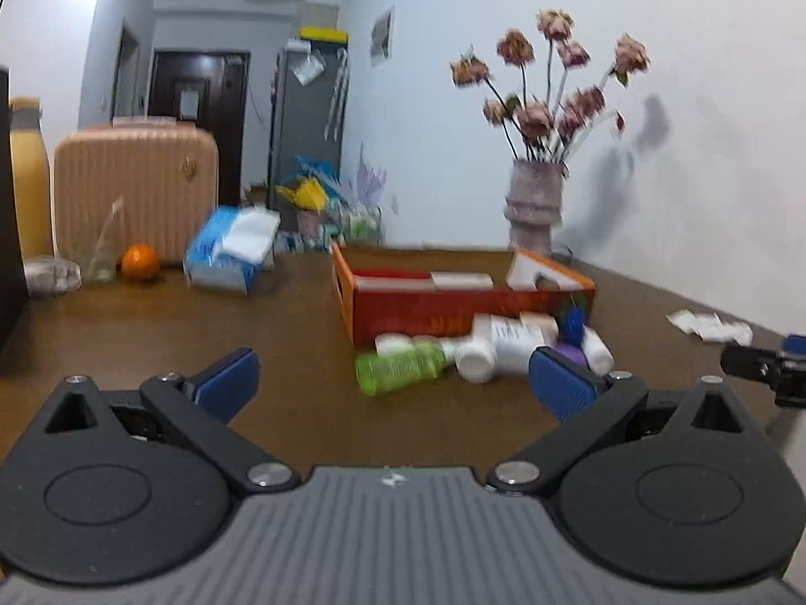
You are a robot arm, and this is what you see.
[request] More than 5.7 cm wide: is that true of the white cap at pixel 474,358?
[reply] no
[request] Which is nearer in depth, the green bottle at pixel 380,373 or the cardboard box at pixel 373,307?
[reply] the green bottle
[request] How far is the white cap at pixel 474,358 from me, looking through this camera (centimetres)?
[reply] around 39.1 cm
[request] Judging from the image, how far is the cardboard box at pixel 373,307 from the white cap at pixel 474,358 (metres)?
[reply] around 0.119 m
